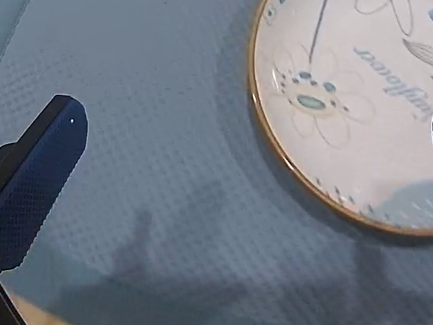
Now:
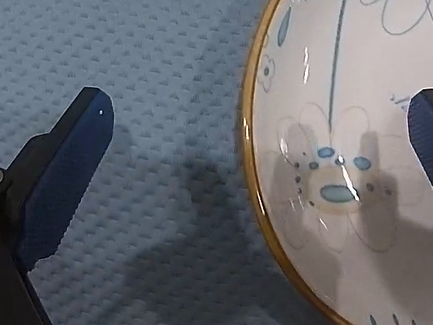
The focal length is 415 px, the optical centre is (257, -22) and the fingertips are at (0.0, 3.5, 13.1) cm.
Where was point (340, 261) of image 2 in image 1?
[307, 144]
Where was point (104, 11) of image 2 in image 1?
out of view
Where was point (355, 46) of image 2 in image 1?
[334, 16]
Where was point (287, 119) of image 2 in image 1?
[281, 49]
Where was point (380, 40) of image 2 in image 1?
[353, 15]
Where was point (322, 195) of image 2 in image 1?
[298, 100]
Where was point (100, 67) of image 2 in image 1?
[171, 16]
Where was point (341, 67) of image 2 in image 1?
[323, 28]
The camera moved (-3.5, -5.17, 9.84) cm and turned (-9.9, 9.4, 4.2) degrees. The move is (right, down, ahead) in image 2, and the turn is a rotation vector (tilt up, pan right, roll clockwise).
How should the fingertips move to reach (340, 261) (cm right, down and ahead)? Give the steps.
In image 1: (307, 144)
Lens distortion: too large to triangulate
Depth by eye ≈ 12.1 cm
Right of the camera ≈ 3.0 cm
Down from the camera ≈ 10.1 cm
From the fingertips = (right, down, depth) - fingertips = (3.0, 10.1, 12.1) - (0.0, 3.5, 13.1) = (3.0, 6.6, -1.0) cm
Would closing now pinch that exact spot? no
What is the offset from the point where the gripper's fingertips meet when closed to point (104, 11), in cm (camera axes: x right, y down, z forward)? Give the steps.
In image 1: out of view, so can't triangulate
Depth by eye ≈ 16.9 cm
Right of the camera ≈ -6.6 cm
Down from the camera ≈ 1.4 cm
From the fingertips = (right, down, depth) - fingertips = (-6.6, 1.4, 16.9) - (0.0, 3.5, 13.1) = (-6.6, -2.1, 3.8) cm
Would closing now pinch that exact spot? no
